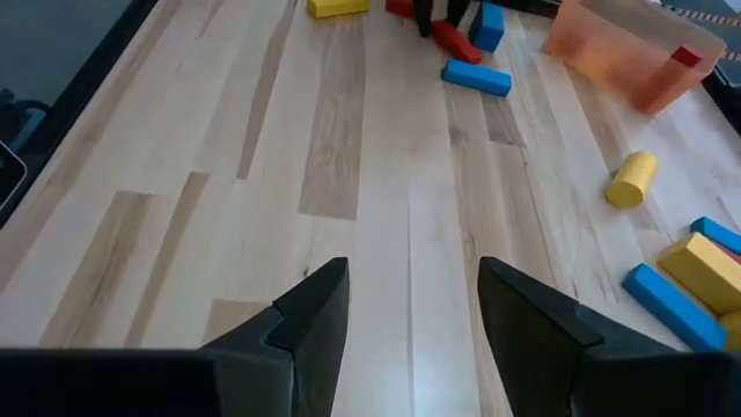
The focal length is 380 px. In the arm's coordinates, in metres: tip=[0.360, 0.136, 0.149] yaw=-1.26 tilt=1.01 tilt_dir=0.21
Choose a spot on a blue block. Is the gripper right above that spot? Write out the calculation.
Blue block: at (477, 77)
Where the gripper would land: (353, 387)
Offset right in the picture: about 0.122 m
Offset up in the picture: about 0.318 m
Picture right, in the arm's axes = (cos(yaw), sin(yaw)) = (cos(-1.26), sin(-1.26)) = (0.306, -0.952)
Picture up, in the arm's axes = (-sin(yaw), cos(yaw)) = (0.952, 0.306)
Move = offset right * picture right + offset up * picture up = 0.122 * (0.306, -0.952) + 0.318 * (0.952, 0.306) = (0.340, -0.019) m
Goal = tip + move = (0.360, 0.136) + (0.340, -0.019) = (0.700, 0.117) m
Length of the move = sqrt(0.340^2 + (-0.019)^2) = 0.341 m
Lined up (within 0.02 m)? 0.341 >= 0.02, so no
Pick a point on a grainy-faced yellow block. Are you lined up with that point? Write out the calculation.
Grainy-faced yellow block: at (629, 185)
Where the gripper would land: (353, 387)
Offset right in the picture: about 0.249 m
Offset up in the picture: about 0.179 m
Picture right, in the arm's axes = (cos(yaw), sin(yaw)) = (cos(-1.26), sin(-1.26)) = (0.306, -0.952)
Picture up, in the arm's axes = (-sin(yaw), cos(yaw)) = (0.952, 0.306)
Move = offset right * picture right + offset up * picture up = 0.249 * (0.306, -0.952) + 0.179 * (0.952, 0.306) = (0.247, -0.182) m
Goal = tip + move = (0.360, 0.136) + (0.247, -0.182) = (0.607, -0.046) m
Length of the move = sqrt(0.247^2 + (-0.182)^2) = 0.307 m
Lined up (within 0.02 m)? 0.307 >= 0.02, so no
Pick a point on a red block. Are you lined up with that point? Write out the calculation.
Red block: at (452, 41)
Where the gripper would land: (353, 387)
Offset right in the picture: about 0.100 m
Offset up in the picture: about 0.385 m
Picture right, in the arm's axes = (cos(yaw), sin(yaw)) = (cos(-1.26), sin(-1.26)) = (0.306, -0.952)
Picture up, in the arm's axes = (-sin(yaw), cos(yaw)) = (0.952, 0.306)
Move = offset right * picture right + offset up * picture up = 0.100 * (0.306, -0.952) + 0.385 * (0.952, 0.306) = (0.397, 0.023) m
Goal = tip + move = (0.360, 0.136) + (0.397, 0.023) = (0.757, 0.159) m
Length of the move = sqrt(0.397^2 + 0.023^2) = 0.398 m
Lined up (within 0.02 m)? 0.398 >= 0.02, so no
